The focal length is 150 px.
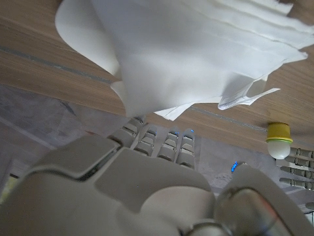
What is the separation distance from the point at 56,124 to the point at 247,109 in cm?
55.2

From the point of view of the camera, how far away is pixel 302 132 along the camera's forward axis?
335 mm

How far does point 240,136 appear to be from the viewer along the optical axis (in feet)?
1.565

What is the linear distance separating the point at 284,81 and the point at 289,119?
0.155m

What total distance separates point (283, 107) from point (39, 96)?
0.668m

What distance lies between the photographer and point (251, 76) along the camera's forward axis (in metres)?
0.153

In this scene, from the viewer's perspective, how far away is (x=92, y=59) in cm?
20.8

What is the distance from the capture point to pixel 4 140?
47.0cm

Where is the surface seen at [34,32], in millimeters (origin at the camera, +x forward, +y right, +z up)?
(223, -166, 108)

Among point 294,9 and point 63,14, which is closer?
point 294,9

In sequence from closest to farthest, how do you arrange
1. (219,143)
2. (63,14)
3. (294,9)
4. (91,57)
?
(294,9)
(63,14)
(91,57)
(219,143)

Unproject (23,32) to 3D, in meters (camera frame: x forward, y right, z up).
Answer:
(0.230, -0.185, 0.110)

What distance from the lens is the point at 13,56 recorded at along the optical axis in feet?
1.009

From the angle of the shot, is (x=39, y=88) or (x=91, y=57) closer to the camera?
(x=91, y=57)

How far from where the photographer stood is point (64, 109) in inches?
20.46

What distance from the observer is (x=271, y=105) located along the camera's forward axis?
0.250m

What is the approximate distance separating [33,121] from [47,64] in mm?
279
